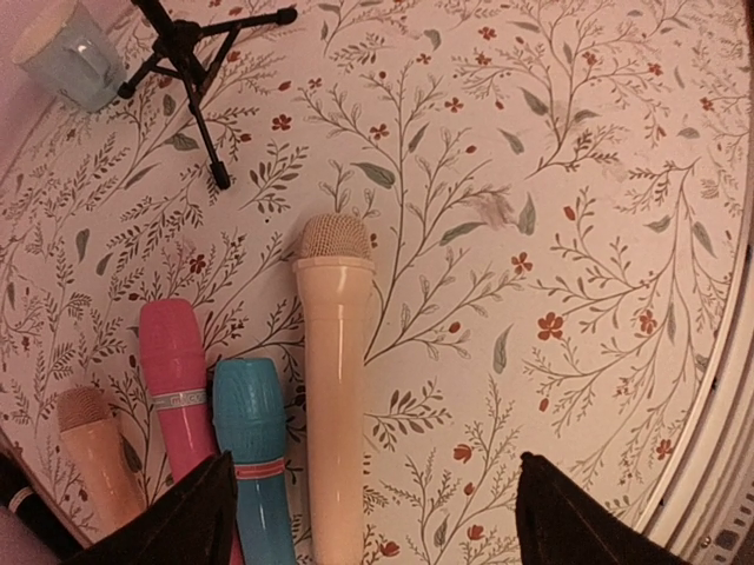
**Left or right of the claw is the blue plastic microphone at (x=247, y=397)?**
left

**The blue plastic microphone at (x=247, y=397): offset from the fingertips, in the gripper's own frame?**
0.071 metres to the left, 0.064 metres down and 0.099 metres forward

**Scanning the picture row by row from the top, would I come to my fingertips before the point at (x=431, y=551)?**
yes

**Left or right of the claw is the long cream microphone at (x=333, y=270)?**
left

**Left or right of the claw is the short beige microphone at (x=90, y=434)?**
left

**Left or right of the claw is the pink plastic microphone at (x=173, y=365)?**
left

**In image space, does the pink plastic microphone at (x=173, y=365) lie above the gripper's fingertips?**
yes

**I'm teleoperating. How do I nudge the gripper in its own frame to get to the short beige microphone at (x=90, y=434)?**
0.196 metres to the left, 0.104 metres down and 0.084 metres forward

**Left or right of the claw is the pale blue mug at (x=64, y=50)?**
left

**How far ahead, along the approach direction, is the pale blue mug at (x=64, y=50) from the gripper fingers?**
about 0.233 metres

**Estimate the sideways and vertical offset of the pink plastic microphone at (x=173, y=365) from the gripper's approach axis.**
0.123 metres to the left and 0.057 metres down

